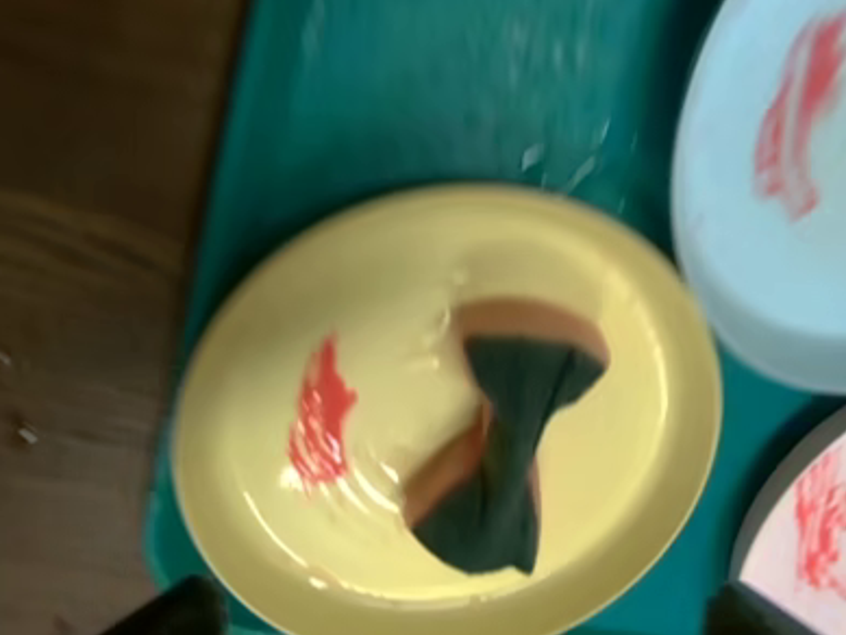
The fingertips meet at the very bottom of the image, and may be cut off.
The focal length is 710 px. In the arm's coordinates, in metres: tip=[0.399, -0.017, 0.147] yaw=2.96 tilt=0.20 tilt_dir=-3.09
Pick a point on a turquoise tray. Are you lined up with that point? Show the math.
Turquoise tray: at (459, 75)
Where the gripper would land: (373, 289)
Offset right in the picture ≈ 0.029 m
Offset up in the picture ≈ 0.064 m
Picture right, in the arm's axes = (cos(yaw), sin(yaw)) = (cos(2.96), sin(2.96)) = (-0.984, 0.181)
Picture up, in the arm's axes = (-sin(yaw), cos(yaw)) = (-0.181, -0.984)
Move = offset right × picture right + offset up × picture up = 0.029 × (-0.984, 0.181) + 0.064 × (-0.181, -0.984) = (-0.040, -0.058) m
New position = tip + move = (0.399, -0.017) + (-0.040, -0.058) = (0.359, -0.075) m
Length of the move = √((-0.040)² + (-0.058)²) = 0.070 m
Lined up (within 0.02 m)? 0.070 ≥ 0.02, so no
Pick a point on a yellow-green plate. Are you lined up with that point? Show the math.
Yellow-green plate: at (305, 544)
Where the gripper would land: (373, 289)
Offset right in the picture ≈ -0.030 m
Offset up in the picture ≈ -0.099 m
Picture right, in the arm's axes = (cos(yaw), sin(yaw)) = (cos(2.96), sin(2.96)) = (-0.984, 0.181)
Picture up, in the arm's axes = (-sin(yaw), cos(yaw)) = (-0.181, -0.984)
Move = offset right × picture right + offset up × picture up = -0.030 × (-0.984, 0.181) + (-0.099) × (-0.181, -0.984) = (0.047, 0.092) m
New position = tip + move = (0.399, -0.017) + (0.047, 0.092) = (0.446, 0.075) m
Length of the move = √(0.047² + 0.092²) = 0.103 m
Lined up (within 0.02 m)? 0.103 ≥ 0.02, so no
